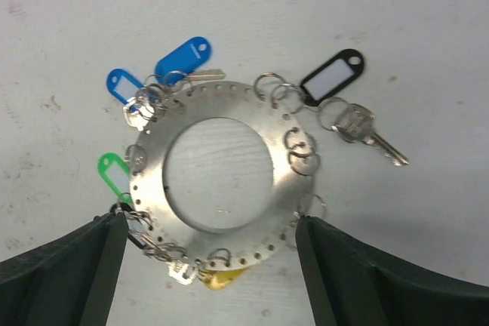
Prompt: Shifting the blue-tagged key @ column 186, row 58 which way, right or left in the camera view, would widen the horizontal gap between it and the silver key @ column 355, row 131?
Response: Left

Prompt: Counting sideways only, which of the silver key @ column 355, row 131 or the green tag @ column 113, row 167 sits farther from the left side of the frame?
Response: The silver key

Prompt: Reading the photo row by row from the top, which of the silver key @ column 355, row 131 or the blue-tagged key @ column 186, row 58 would you reach first?
Response: The blue-tagged key

Prompt: If you had to nudge the green tag @ column 113, row 167 into the gripper's reach, which direction, left or right, in the camera frame would you nudge it?
Response: Right

